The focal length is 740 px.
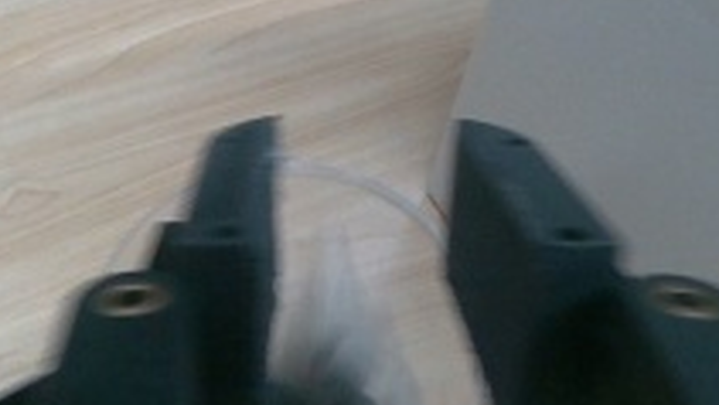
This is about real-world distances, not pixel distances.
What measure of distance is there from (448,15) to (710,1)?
0.205m

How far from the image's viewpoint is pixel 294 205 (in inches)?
10.33

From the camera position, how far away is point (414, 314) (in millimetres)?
243

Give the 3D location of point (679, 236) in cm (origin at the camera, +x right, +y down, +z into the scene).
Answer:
(7.2, 0.7, 17.4)

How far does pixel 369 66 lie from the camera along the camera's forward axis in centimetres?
31.6

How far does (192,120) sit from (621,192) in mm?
161

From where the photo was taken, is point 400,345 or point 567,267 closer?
point 567,267

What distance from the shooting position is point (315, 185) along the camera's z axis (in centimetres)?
27.0

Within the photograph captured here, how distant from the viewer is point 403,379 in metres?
0.229

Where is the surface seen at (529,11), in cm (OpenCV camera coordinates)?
(4.5, -5.1, 19.8)

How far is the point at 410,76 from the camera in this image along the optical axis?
0.316 metres

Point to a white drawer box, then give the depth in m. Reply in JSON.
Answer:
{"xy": [700, 8], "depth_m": 0.152}

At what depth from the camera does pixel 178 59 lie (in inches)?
11.84

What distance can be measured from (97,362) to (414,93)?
258 mm

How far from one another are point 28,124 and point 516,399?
0.235 m

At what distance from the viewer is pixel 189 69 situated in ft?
0.977

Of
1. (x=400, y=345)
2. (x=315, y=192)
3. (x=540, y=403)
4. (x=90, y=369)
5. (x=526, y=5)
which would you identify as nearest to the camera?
(x=90, y=369)

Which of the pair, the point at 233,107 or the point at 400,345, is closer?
the point at 400,345
